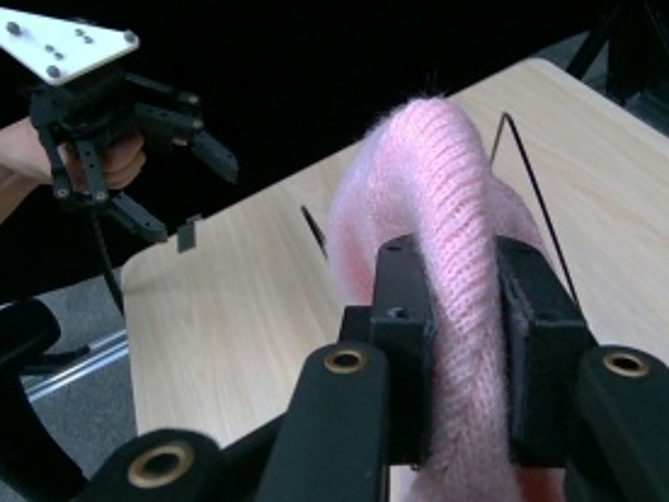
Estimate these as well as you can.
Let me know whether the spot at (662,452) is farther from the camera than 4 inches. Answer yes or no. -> No
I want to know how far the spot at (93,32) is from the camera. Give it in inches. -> 13.8 inches
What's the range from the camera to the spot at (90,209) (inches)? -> 14.8 inches
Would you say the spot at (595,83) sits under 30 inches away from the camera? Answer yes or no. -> No
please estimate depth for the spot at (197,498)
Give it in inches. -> 2.1 inches
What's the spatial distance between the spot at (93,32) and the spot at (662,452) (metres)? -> 0.386 metres
